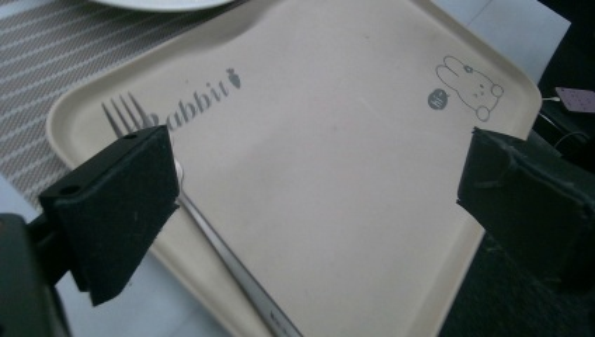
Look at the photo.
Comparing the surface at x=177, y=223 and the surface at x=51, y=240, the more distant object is the surface at x=177, y=223.
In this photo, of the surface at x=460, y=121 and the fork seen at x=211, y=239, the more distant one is the surface at x=460, y=121.
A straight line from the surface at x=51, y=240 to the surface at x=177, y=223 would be 12.9 centimetres long.
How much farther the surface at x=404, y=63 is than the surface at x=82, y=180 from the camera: 23.9 centimetres.
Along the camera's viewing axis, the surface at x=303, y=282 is 18.5 centimetres out.
